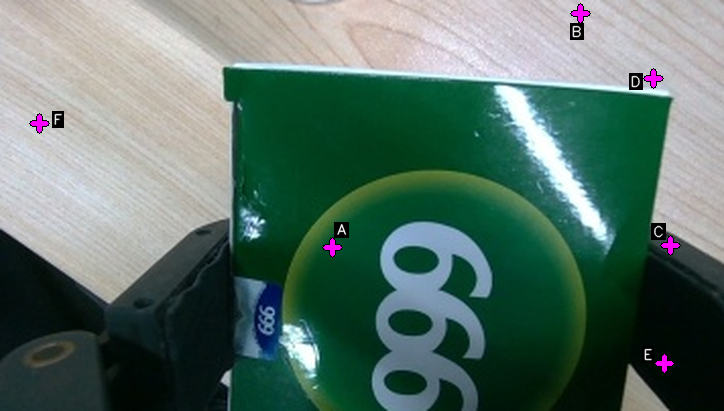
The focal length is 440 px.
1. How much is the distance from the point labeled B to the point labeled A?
120 mm
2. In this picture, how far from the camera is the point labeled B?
139 mm
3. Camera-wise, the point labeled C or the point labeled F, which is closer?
The point labeled C
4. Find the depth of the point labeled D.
139 mm
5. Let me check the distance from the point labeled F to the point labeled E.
199 mm
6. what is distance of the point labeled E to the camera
73 mm
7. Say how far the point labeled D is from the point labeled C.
89 mm
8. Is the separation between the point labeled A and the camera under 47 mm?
No
